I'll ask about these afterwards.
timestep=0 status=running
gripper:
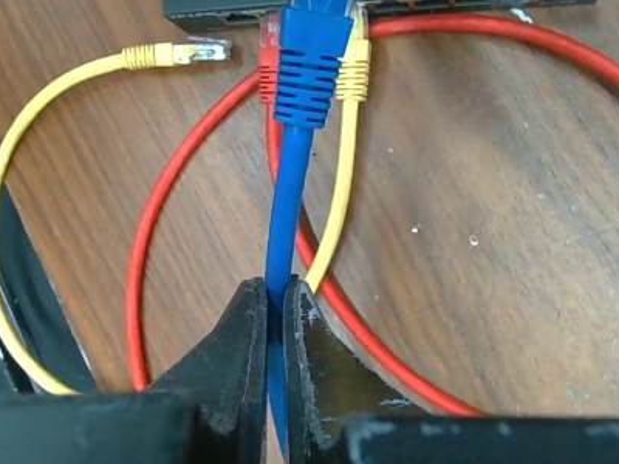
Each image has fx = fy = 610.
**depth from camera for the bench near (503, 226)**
0.229 m

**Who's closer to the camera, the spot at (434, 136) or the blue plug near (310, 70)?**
the blue plug near (310, 70)

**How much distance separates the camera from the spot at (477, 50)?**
0.229 m

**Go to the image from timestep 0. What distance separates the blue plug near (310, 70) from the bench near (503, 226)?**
0.137 m

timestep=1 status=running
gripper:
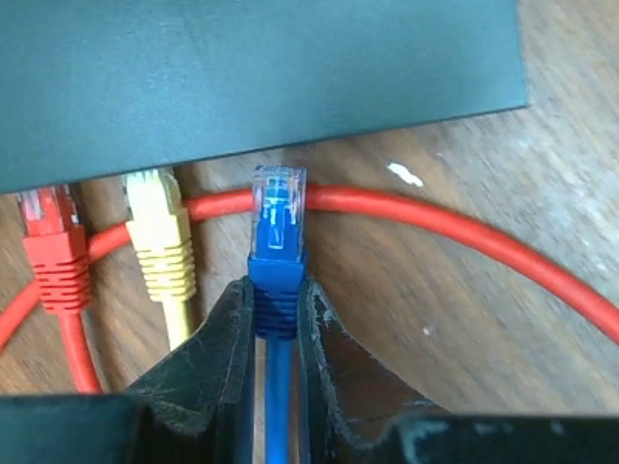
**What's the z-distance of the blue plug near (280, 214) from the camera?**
0.133 m

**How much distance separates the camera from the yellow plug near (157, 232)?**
0.146 m

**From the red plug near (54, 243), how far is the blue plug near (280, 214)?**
0.060 m

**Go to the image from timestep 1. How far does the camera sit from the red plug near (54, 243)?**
0.150 m

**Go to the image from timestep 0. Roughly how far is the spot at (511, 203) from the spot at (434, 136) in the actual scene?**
0.038 m

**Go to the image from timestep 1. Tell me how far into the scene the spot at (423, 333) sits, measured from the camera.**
0.157 m

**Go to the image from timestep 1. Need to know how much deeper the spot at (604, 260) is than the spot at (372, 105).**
0.025 m

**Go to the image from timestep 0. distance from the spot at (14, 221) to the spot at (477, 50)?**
0.215 m

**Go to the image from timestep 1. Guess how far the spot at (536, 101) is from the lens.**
0.142 m

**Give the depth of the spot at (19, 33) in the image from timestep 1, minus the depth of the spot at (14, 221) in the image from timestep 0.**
-0.147 m

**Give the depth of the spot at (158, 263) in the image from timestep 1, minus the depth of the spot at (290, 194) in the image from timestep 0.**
0.022 m

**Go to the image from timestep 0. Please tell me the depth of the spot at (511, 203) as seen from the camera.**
0.228 m

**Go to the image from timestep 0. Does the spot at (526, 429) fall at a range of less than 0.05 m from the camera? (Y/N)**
Y

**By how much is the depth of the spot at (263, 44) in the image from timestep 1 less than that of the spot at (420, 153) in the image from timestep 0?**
0.112 m

